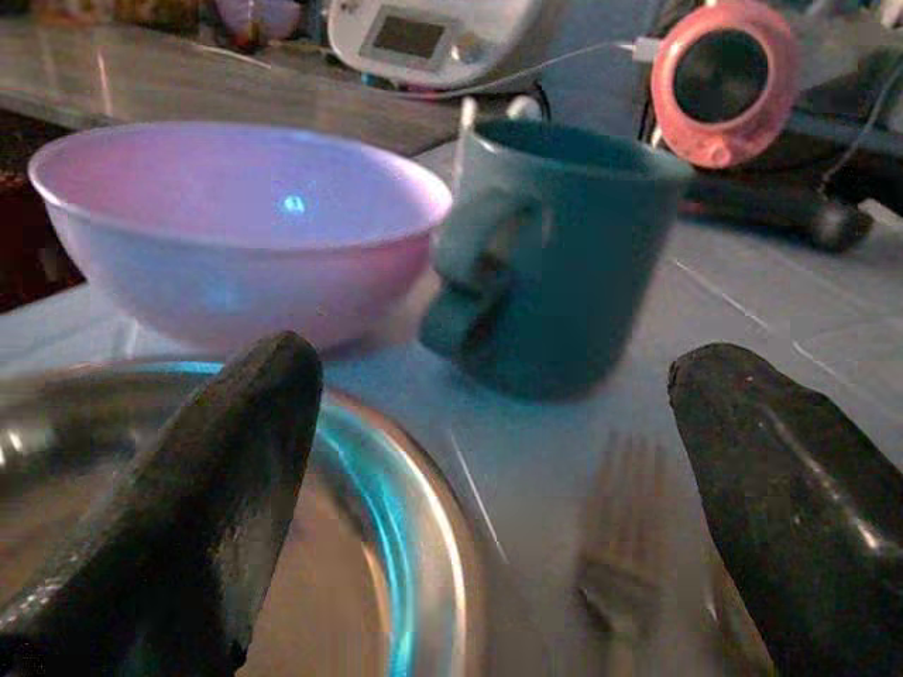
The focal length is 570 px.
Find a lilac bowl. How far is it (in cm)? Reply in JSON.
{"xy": [233, 227], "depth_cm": 24.1}
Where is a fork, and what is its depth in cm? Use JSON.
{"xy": [621, 543], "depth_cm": 16.2}
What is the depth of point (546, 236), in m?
0.173
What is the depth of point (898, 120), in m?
0.516
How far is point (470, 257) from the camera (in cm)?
17.1
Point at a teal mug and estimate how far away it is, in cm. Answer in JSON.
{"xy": [558, 247], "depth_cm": 17.4}
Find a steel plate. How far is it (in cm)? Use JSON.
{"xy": [332, 564], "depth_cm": 13.9}
